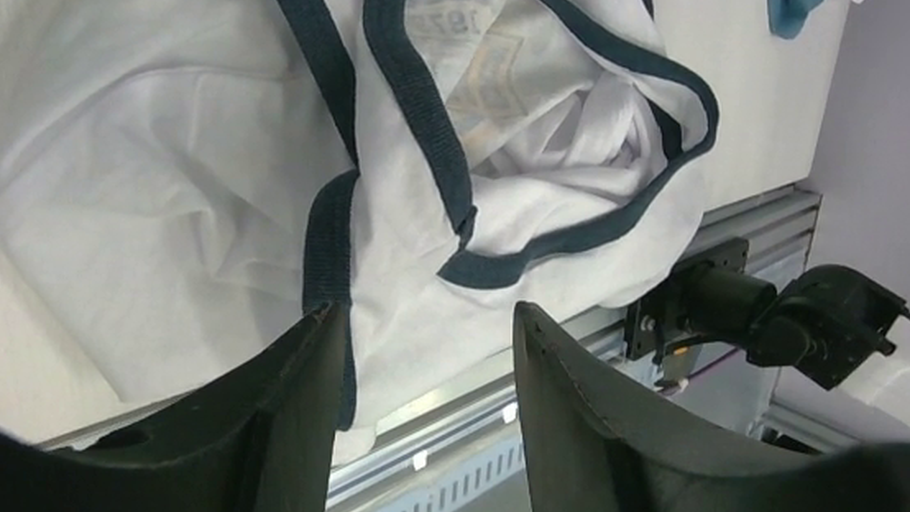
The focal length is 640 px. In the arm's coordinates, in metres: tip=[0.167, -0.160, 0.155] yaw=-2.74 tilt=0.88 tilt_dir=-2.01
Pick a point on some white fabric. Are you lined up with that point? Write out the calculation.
White fabric: at (171, 153)
Going straight down, the gripper lands at: (229, 218)
Error right in the picture ~ -0.016 m
Error up in the picture ~ 0.024 m
Picture right, in the arm's axes = (cos(yaw), sin(yaw)) = (cos(-2.74), sin(-2.74)) = (-0.920, -0.391)
Picture up, in the arm's axes = (-sin(yaw), cos(yaw)) = (0.391, -0.920)
Move = error right * picture right + error up * picture up = -0.016 * (-0.920, -0.391) + 0.024 * (0.391, -0.920) = (0.024, -0.016) m
Target = tip + move = (0.167, -0.160) + (0.024, -0.016) = (0.191, -0.176) m
Distance to move = sqrt(0.024**2 + (-0.016)**2) = 0.029 m
Lined up (within 0.02 m)? 0.029 >= 0.02, so no
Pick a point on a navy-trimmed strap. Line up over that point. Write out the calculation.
Navy-trimmed strap: at (477, 271)
Going straight down, the gripper lands at: (229, 218)
Error right in the picture ~ 0.102 m
Error up in the picture ~ -0.043 m
Picture right, in the arm's axes = (cos(yaw), sin(yaw)) = (cos(-2.74), sin(-2.74)) = (-0.920, -0.391)
Picture up, in the arm's axes = (-sin(yaw), cos(yaw)) = (0.391, -0.920)
Move = error right * picture right + error up * picture up = 0.102 * (-0.920, -0.391) + (-0.043) * (0.391, -0.920) = (-0.111, 0.000) m
Target = tip + move = (0.167, -0.160) + (-0.111, 0.000) = (0.056, -0.160) m
Distance to move = sqrt((-0.111)**2 + 0.000**2) = 0.111 m
Lined up already (within 0.02 m)? 0.111 >= 0.02, so no
